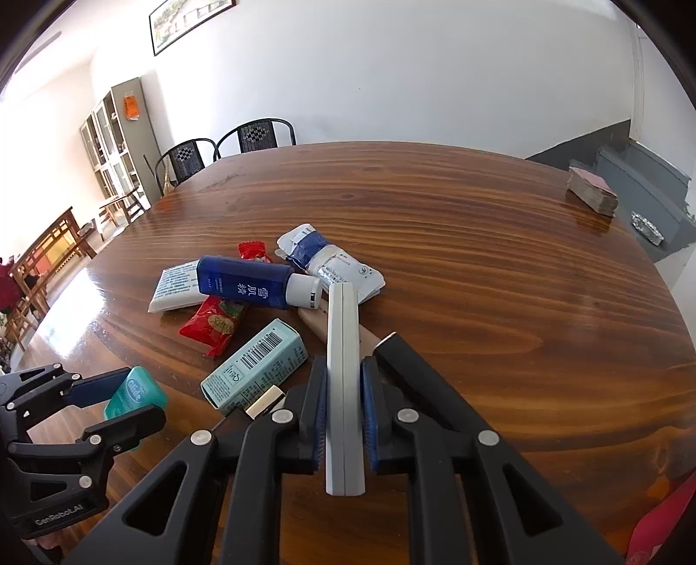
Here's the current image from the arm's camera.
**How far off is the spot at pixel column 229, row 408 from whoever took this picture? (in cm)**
approximately 12.6 centimeters

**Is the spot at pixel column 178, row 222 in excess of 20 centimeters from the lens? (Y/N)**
Y

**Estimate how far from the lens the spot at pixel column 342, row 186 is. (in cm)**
approximately 35.7 centimeters

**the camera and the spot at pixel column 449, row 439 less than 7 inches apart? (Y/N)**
Y

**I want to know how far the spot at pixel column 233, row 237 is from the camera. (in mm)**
approximately 291 millimeters

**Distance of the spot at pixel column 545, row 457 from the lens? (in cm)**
approximately 9.7 centimeters

